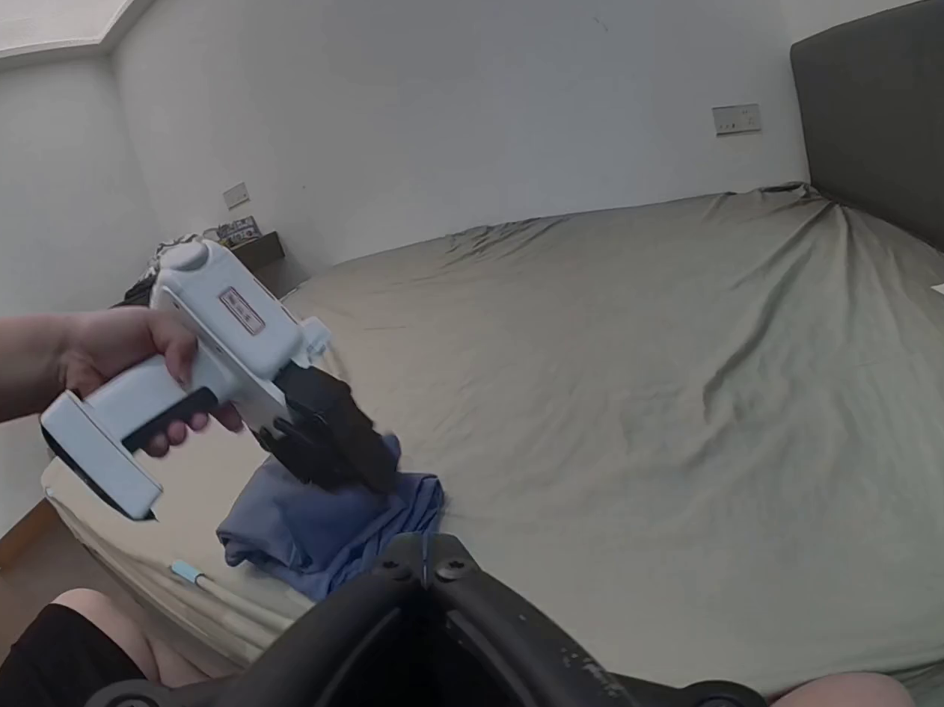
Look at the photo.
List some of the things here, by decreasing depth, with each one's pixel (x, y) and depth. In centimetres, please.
white wall socket: [746, 118], 103.1 cm
blue folded cloth: [313, 539], 32.2 cm

